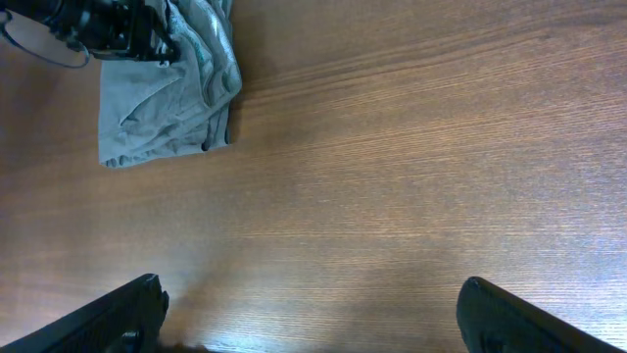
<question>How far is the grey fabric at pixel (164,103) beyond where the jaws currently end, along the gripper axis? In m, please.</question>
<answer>Roughly 0.376 m.</answer>
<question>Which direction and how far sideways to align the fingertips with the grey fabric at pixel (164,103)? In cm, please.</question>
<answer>21.0 cm to the left.</answer>
